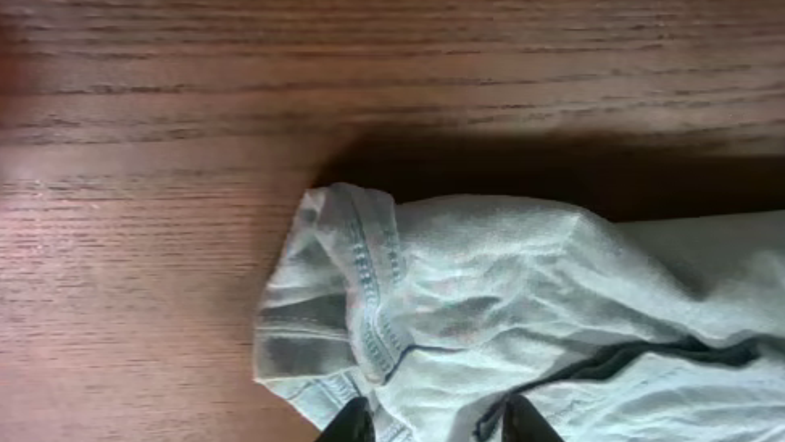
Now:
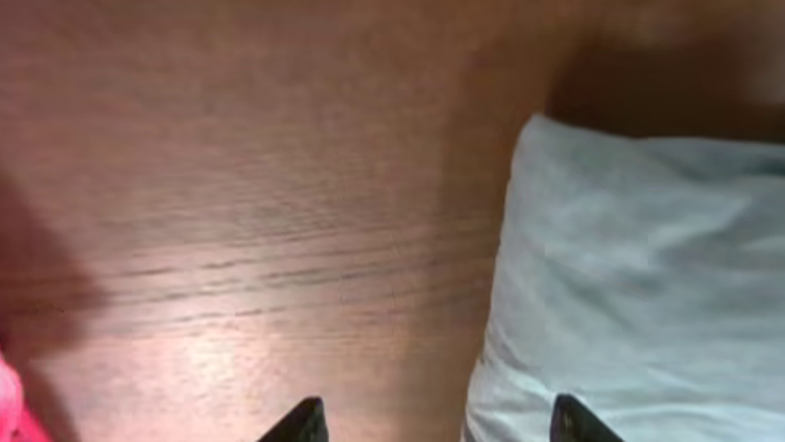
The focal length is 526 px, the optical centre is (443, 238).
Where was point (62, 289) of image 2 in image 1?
out of view
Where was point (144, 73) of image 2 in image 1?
out of view
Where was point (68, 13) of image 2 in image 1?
out of view
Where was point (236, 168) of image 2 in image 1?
out of view
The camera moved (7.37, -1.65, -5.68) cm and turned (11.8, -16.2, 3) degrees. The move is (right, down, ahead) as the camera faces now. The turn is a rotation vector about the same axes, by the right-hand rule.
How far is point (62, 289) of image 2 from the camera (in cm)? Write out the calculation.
Match in image 1: out of view, so can't triangulate
Depth by eye ≈ 19.1 cm
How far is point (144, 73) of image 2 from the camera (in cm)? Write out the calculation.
Match in image 1: out of view, so can't triangulate
Depth by eye ≈ 15.1 cm
